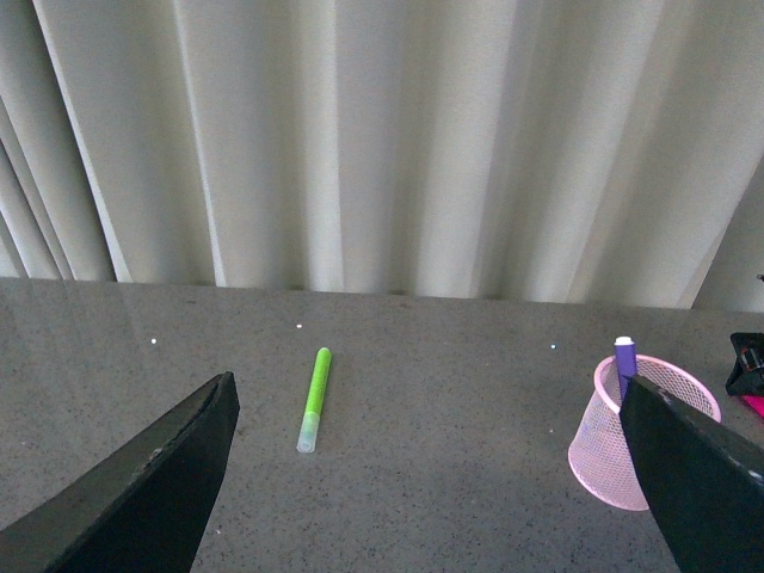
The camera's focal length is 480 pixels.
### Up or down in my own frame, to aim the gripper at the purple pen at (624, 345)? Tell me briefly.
You'd move down.

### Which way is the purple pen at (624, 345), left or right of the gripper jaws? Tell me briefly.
Going by the photo, right.

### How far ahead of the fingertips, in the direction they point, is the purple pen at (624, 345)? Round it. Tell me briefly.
23 cm more.

